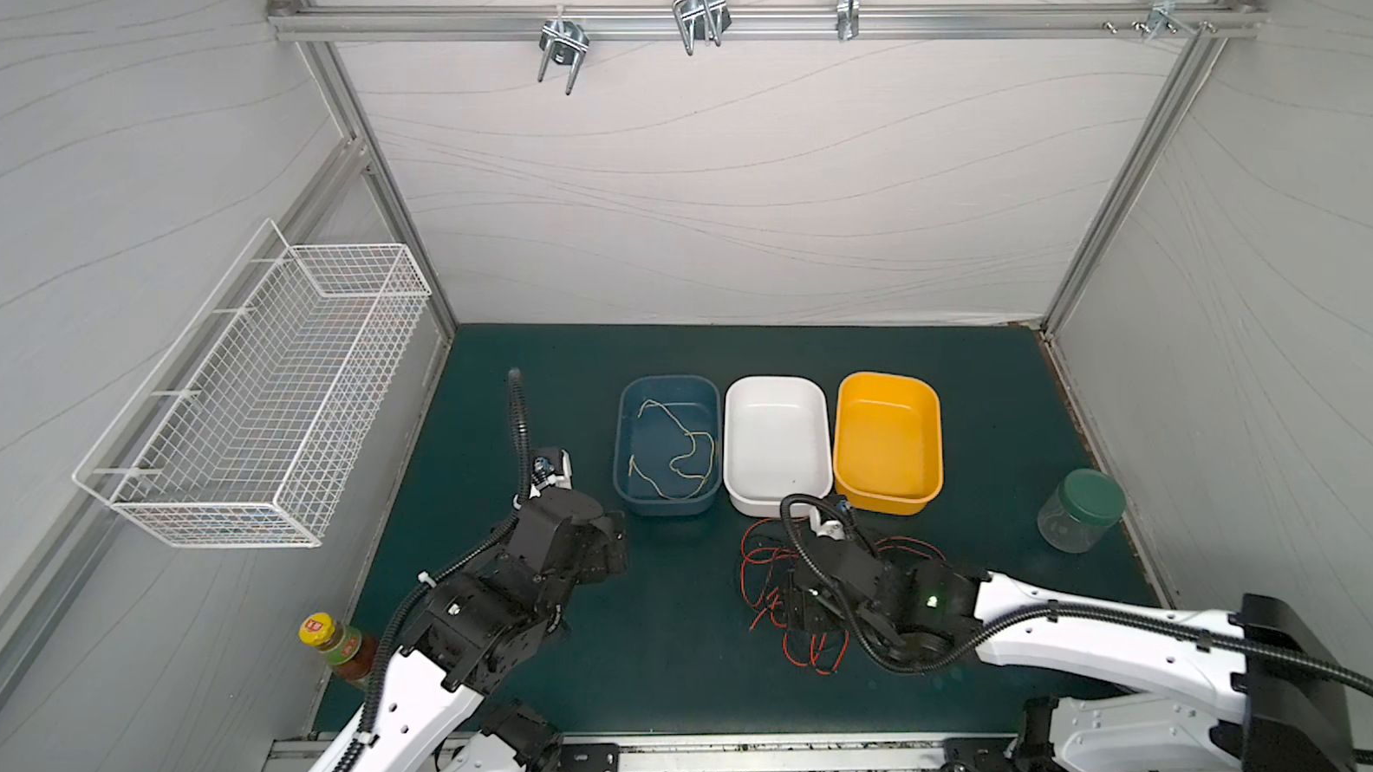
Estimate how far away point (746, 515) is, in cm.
97.5
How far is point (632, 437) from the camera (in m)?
1.062
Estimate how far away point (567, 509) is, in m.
0.543
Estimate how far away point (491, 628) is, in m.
0.481
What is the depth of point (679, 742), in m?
0.778
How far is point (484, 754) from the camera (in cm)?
61.6
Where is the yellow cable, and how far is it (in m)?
(691, 434), 1.066 m
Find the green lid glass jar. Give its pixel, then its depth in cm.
(1070, 520), 88.2 cm
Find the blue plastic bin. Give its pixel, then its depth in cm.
(666, 439), 106.6 cm
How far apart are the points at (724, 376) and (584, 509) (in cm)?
53.5
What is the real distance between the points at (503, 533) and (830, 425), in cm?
58.8
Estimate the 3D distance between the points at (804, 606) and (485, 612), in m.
0.275
